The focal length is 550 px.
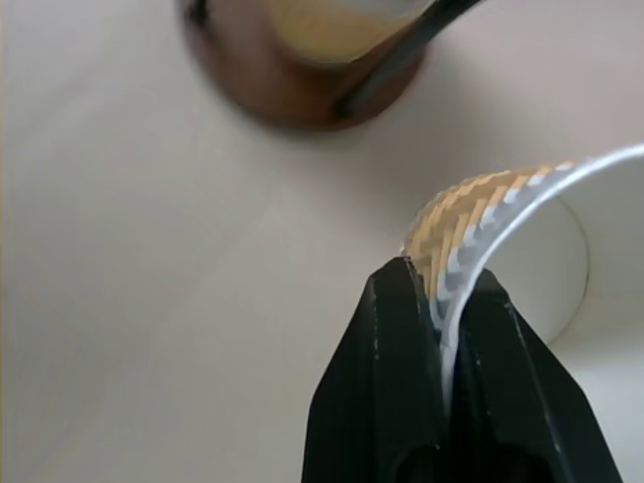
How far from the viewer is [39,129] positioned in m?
0.21

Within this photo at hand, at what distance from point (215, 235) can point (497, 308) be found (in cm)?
17.2

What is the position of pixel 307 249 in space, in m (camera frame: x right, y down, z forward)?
(-0.006, 0.003, 0.234)

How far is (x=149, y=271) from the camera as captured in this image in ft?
0.73

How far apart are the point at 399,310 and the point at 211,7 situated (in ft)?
0.61

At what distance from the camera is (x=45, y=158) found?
0.702ft

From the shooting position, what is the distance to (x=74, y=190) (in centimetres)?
21.6

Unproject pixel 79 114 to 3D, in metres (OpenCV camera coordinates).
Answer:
(-0.093, -0.049, 0.216)

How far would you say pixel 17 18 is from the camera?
21.0cm

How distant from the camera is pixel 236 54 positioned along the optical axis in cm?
22.0

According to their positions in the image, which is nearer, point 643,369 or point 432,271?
point 432,271

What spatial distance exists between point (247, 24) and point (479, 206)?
6.86 inches

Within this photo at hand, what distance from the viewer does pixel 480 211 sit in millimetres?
73

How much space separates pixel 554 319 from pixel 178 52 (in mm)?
175

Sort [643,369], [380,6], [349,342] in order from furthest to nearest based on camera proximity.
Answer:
[380,6] > [643,369] > [349,342]

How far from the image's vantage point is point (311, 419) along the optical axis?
0.213ft

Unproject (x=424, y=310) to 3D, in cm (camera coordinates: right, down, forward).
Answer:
(1.3, 0.9, 6.9)

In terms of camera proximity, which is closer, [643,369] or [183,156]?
[643,369]

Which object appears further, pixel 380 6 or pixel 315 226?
pixel 315 226

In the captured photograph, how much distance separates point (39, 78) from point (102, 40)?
2.7 cm

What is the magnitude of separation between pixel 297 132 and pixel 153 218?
68 millimetres

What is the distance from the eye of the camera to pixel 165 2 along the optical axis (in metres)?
0.22

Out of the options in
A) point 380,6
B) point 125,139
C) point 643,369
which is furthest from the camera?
point 125,139
